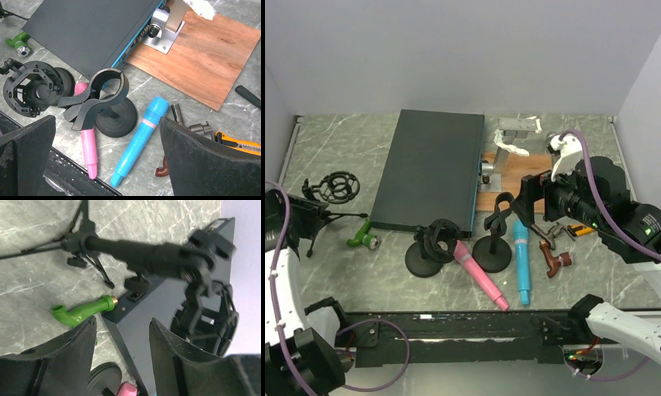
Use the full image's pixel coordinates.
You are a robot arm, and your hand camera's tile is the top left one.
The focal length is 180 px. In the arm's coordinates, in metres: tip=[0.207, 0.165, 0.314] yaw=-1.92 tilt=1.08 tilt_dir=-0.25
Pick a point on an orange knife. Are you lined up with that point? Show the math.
Orange knife: pixel (247, 143)
Where the gripper would land if lowered straight down: (134, 128)
Gap right in the image ~ 0.245 m
Gap up in the image ~ -0.034 m
Image right, in the arm's axes = (cos(yaw), sin(yaw)) = (cos(-1.92), sin(-1.92)) = (-0.342, -0.940)
Image up, in the arm's axes = (-sin(yaw), cos(yaw)) = (0.940, -0.342)
Move = gap right * image right + gap up * image up = 0.245 * (-0.342, -0.940) + (-0.034) * (0.940, -0.342) = (-0.116, -0.219) m
Goal = tip + move = (0.207, 0.165) + (-0.116, -0.219) = (0.091, -0.054) m
Length of the move = sqrt((-0.116)**2 + (-0.219)**2) = 0.248 m
Lined up (within 0.02 m)? 0.248 >= 0.02, so no
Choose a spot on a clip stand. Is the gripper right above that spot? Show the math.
Clip stand: pixel (94, 98)
Where the gripper would land if lowered straight down: (134, 128)
Gap right in the image ~ -0.039 m
Gap up in the image ~ 0.036 m
Image right, in the arm's axes = (cos(yaw), sin(yaw)) = (cos(-1.92), sin(-1.92)) = (-0.342, -0.940)
Image up, in the arm's axes = (-sin(yaw), cos(yaw)) = (0.940, -0.342)
Move = gap right * image right + gap up * image up = -0.039 * (-0.342, -0.940) + 0.036 * (0.940, -0.342) = (0.047, 0.024) m
Goal = tip + move = (0.207, 0.165) + (0.047, 0.024) = (0.254, 0.189) m
Length of the move = sqrt(0.047**2 + 0.024**2) = 0.053 m
Lined up (within 0.02 m)? 0.053 >= 0.02, so no
